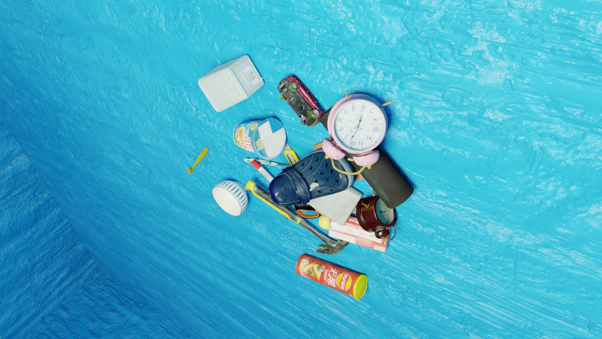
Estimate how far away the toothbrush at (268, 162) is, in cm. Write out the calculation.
Opposite edges: (243, 159), (288, 165)
True size across the view ≈ 12.2 cm
Size in pixels = sqrt((288 - 243)^2 + (165 - 159)^2) = 45 px
Focal length ≈ 430 px
Distance from the camera = focal length * true size / size in pixels = 430 * 12.2 / 45 = 116.6 cm
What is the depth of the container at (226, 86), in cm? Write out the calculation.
Opposite edges: (206, 97), (255, 66)
True size across the view ≈ 13.2 cm
Size in pixels = sqrt((255 - 206)^2 + (97 - 66)^2) = 58 px
Distance from the camera = focal length * true size / size in pixels = 430 * 13.2 / 58 = 97.9 cm
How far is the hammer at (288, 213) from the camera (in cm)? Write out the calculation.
Opposite edges: (245, 188), (340, 251)
True size across the view ≈ 32.2 cm
Size in pixels = sqrt((340 - 245)^2 + (251 - 188)^2) = 114 px
Distance from the camera = focal length * true size / size in pixels = 430 * 32.2 / 114 = 121.5 cm
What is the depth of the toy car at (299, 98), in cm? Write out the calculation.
Opposite edges: (282, 79), (318, 123)
True size across the view ≈ 12.1 cm
Size in pixels = sqrt((318 - 282)^2 + (123 - 79)^2) = 57 px
Distance from the camera = focal length * true size / size in pixels = 430 * 12.1 / 57 = 91.3 cm
